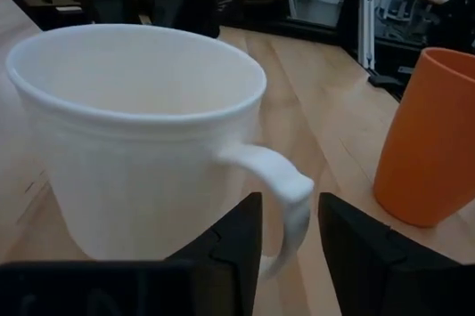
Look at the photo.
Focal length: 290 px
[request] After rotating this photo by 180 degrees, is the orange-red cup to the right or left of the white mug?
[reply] left
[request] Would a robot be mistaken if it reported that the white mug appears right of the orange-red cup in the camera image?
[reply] yes
